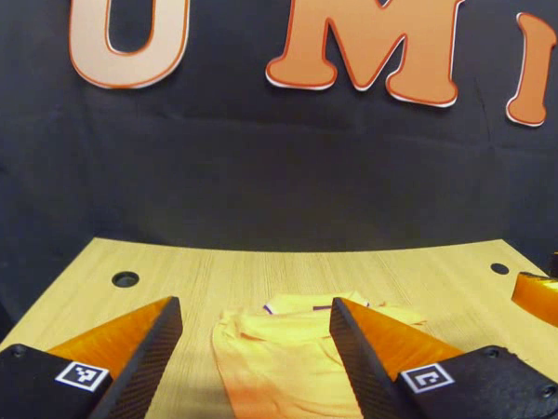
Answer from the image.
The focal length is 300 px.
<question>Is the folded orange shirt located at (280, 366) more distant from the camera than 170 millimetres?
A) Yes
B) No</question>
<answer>A) Yes</answer>
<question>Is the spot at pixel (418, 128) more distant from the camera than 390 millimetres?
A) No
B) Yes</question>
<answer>B) Yes</answer>
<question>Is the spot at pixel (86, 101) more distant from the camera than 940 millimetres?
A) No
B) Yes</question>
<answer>A) No</answer>
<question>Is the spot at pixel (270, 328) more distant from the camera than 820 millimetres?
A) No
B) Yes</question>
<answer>A) No</answer>
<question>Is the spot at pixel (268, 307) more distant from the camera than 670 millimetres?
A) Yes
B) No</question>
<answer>B) No</answer>
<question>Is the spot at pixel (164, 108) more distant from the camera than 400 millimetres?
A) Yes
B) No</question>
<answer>A) Yes</answer>
